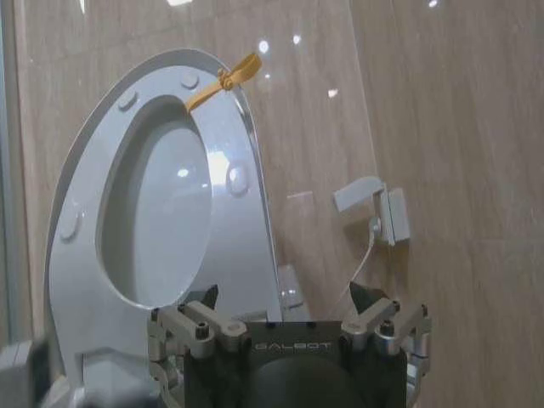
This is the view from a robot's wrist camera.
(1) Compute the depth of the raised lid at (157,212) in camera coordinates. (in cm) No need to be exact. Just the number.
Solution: 51
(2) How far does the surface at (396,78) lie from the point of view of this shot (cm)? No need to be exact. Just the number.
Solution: 54
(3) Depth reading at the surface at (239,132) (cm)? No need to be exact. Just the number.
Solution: 46
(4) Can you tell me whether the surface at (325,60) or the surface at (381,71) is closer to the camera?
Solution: surface at (381,71)
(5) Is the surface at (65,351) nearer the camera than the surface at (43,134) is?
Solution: yes
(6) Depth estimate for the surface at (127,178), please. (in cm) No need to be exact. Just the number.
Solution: 52
